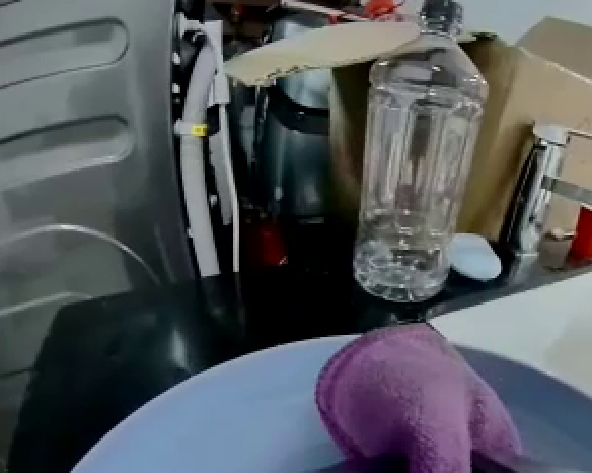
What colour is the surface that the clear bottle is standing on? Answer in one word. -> Black
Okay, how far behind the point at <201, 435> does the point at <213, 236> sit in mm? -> 303 mm
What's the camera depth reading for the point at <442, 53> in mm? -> 180 mm
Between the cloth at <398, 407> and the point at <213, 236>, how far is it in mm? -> 363 mm
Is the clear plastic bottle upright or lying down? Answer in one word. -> Upright
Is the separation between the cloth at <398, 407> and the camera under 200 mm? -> yes
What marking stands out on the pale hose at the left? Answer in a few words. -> a small yellow label
